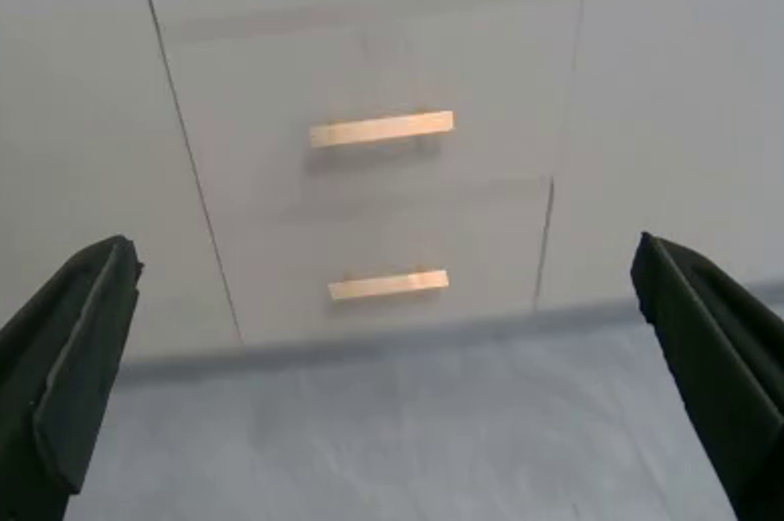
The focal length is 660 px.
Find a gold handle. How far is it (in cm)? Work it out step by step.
Pixel: (376, 130)
Endpoints: (309, 138), (454, 120)
Size in pixels = sqrt((454 - 309)**2 + (138 - 120)**2) = 146 px
Actual size ~ 14.8 cm
Distance from the camera = focal length * actual size / size in pixels = 660 * 14.8 / 146 = 66.9 cm
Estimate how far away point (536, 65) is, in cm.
64.6
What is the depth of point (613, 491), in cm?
78.5
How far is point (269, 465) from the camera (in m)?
0.863
